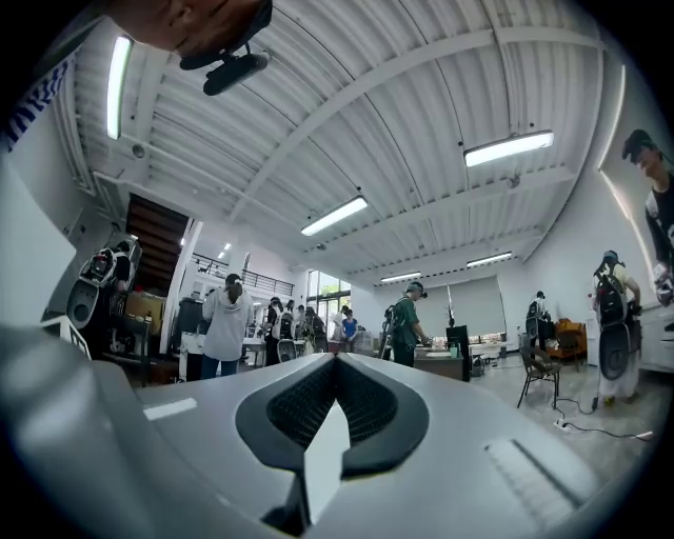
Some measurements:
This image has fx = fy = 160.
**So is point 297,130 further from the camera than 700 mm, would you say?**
yep

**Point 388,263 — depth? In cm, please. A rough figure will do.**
Roughly 441 cm.

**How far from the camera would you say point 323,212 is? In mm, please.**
Approximately 2586 mm.

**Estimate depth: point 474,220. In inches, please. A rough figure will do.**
I'd say 96 in.

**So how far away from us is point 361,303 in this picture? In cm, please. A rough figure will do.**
It's about 572 cm away.

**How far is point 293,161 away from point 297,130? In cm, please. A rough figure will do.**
I'd say 45 cm.

